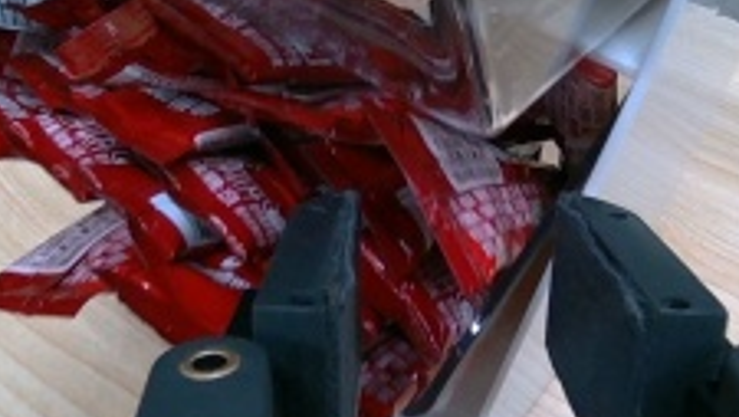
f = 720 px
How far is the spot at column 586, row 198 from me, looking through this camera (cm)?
Depth: 9.9cm.
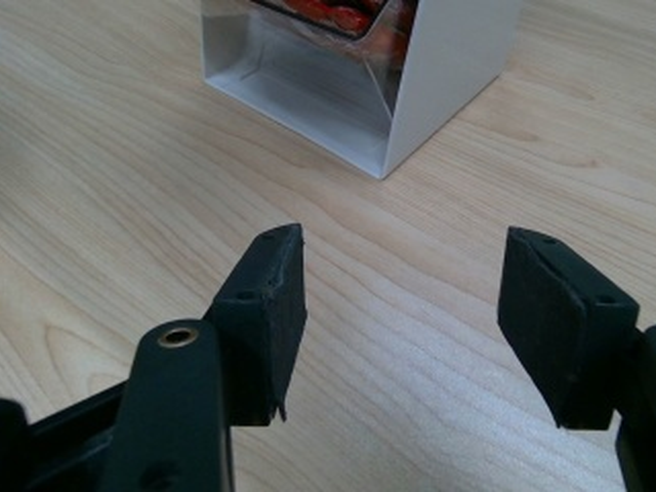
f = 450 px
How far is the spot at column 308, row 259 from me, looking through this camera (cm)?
Depth: 19.4cm.
